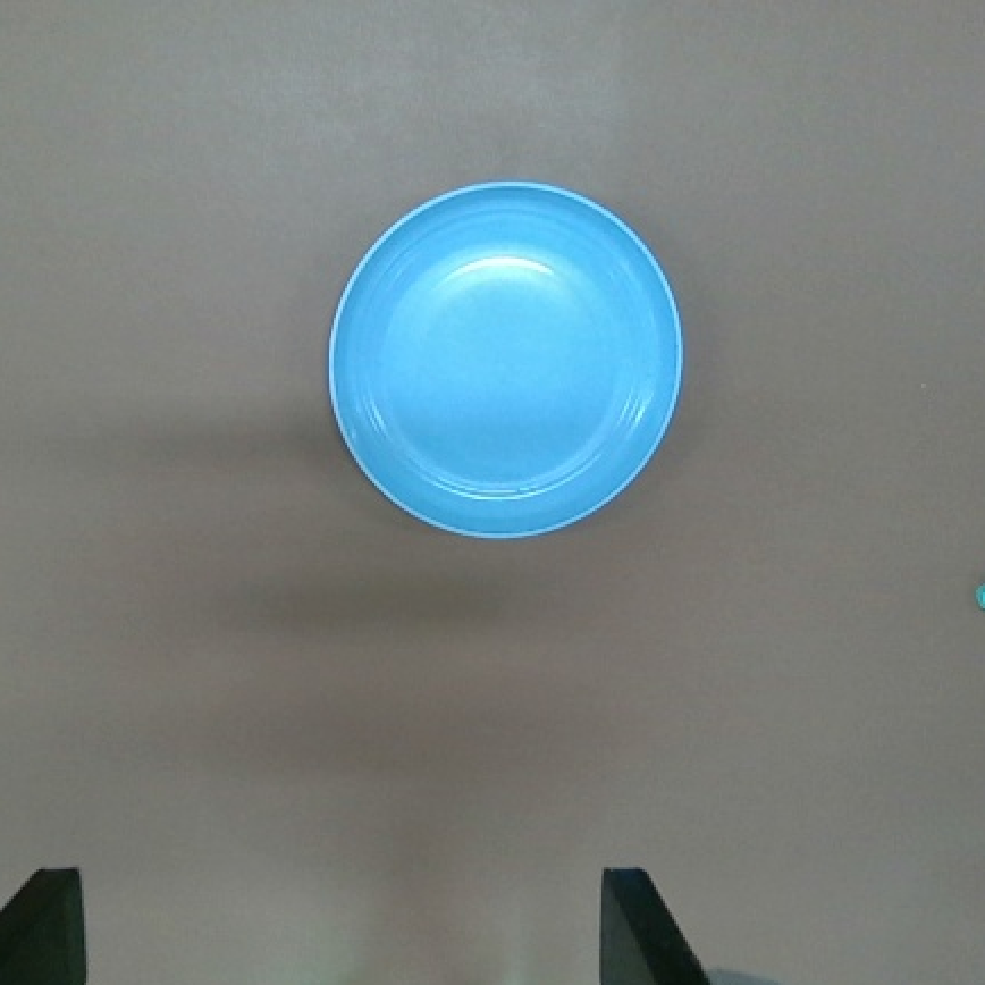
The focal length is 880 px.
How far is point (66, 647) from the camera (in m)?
0.57
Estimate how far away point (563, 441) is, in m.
0.52
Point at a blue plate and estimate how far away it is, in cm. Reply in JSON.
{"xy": [509, 357], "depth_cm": 50.7}
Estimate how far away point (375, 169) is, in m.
0.48
